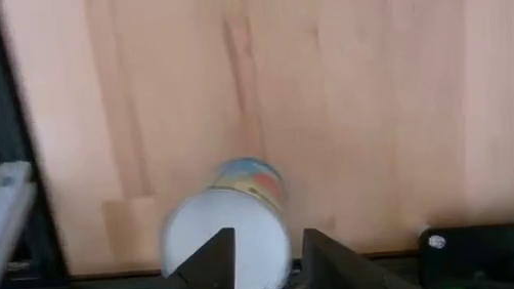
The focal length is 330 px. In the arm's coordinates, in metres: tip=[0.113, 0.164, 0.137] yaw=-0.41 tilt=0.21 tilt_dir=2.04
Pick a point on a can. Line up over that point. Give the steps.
Can: pixel (239, 204)
Where the gripper would land: (287, 162)
Offset right in the picture ≈ -0.020 m
Offset up in the picture ≈ -0.006 m
Picture right, in the arm's axes = (cos(yaw), sin(yaw)) = (cos(-0.41), sin(-0.41)) = (0.917, -0.399)
Picture up, in the arm's axes = (-sin(yaw), cos(yaw)) = (0.399, 0.917)
Move = offset right * picture right + offset up * picture up = -0.020 * (0.917, -0.399) + (-0.006) * (0.399, 0.917) = (-0.021, 0.002) m
Target = tip + move = (0.113, 0.164) + (-0.021, 0.002) = (0.092, 0.166) m
Distance to move = sqrt((-0.021)^2 + 0.002^2) = 0.021 m
Already lined up (within 0.02 m)? 0.021 >= 0.02, so no
